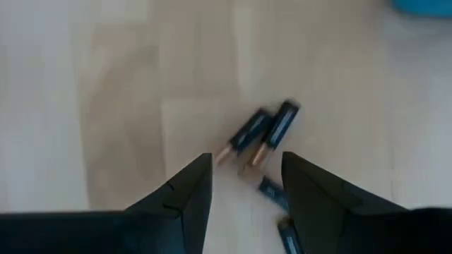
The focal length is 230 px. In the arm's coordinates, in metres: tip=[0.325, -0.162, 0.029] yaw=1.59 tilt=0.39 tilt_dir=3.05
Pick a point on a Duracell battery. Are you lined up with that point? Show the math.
Duracell battery: at (258, 123)
Spot straight below the gripper: (240, 158)
Offset right in the picture ≈ 0.010 m
Offset up in the picture ≈ 0.021 m
Picture right, in the arm's axes = (cos(yaw), sin(yaw)) = (cos(1.59), sin(1.59)) = (-0.019, 1.000)
Picture up, in the arm's axes = (-sin(yaw), cos(yaw)) = (-1.000, -0.019)
Move = offset right · picture right + offset up · picture up = 0.010 · (-0.019, 1.000) + 0.021 · (-1.000, -0.019) = (-0.021, 0.010) m
New position = tip + move = (0.325, -0.162) + (-0.021, 0.010) = (0.304, -0.152) m
Length of the move = √((-0.021)² + 0.010²) = 0.023 m
Lined up (within 0.02 m)? 0.023 ≥ 0.02, so no
